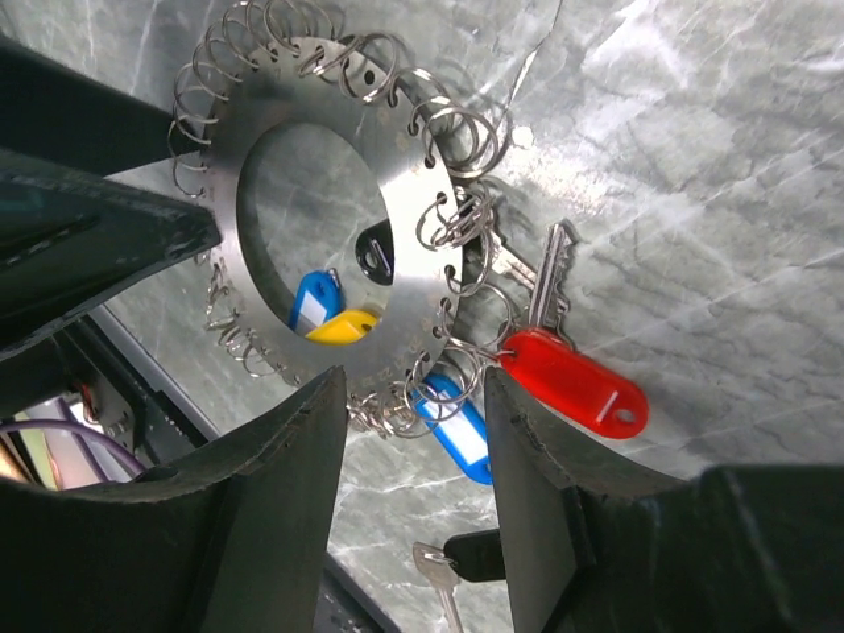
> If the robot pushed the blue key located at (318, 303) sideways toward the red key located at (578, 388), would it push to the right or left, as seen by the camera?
Right
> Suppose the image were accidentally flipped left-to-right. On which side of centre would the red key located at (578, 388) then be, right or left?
Left
